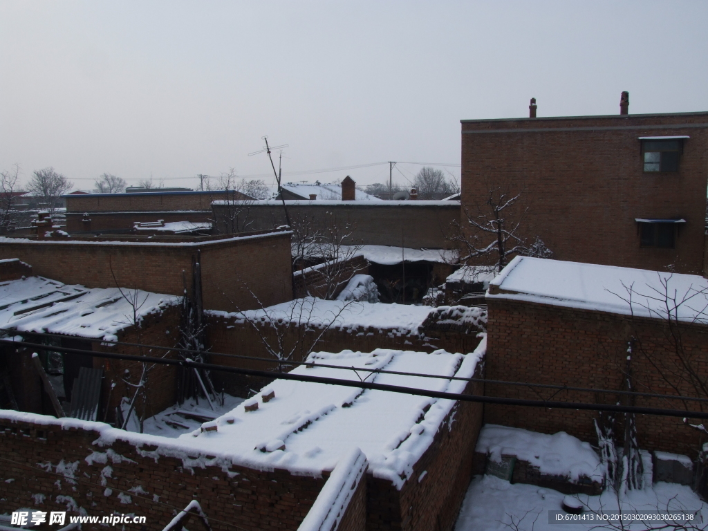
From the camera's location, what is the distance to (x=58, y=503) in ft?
20.2

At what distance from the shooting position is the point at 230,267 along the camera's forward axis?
44.2 feet

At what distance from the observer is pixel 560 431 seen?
8391 millimetres

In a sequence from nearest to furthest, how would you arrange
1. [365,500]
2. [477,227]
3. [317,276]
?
1. [365,500]
2. [317,276]
3. [477,227]

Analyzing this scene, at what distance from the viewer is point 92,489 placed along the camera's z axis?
592 centimetres

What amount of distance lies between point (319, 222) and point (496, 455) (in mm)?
18815

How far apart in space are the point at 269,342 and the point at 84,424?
6147 millimetres

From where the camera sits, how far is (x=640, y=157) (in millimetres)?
18484

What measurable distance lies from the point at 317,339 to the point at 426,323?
253cm

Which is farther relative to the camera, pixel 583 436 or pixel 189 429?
pixel 189 429

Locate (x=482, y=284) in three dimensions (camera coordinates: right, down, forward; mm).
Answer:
(4214, 621, 15359)

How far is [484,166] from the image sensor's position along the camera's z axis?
1994cm

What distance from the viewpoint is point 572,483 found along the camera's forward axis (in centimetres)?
739

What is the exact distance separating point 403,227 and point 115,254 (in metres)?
14.3

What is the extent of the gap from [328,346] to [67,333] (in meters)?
5.82

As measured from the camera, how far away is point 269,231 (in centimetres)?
1543

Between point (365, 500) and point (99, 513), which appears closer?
point (365, 500)

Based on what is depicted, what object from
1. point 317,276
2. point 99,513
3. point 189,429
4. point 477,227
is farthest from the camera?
point 477,227

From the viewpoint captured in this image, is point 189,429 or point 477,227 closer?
point 189,429

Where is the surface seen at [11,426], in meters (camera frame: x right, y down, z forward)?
(-4.63, 2.18, 6.35)

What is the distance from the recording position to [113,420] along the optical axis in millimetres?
10352

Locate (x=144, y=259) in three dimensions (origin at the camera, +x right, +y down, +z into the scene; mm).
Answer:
(-5567, -156, 12469)

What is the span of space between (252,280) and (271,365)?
3.67 meters
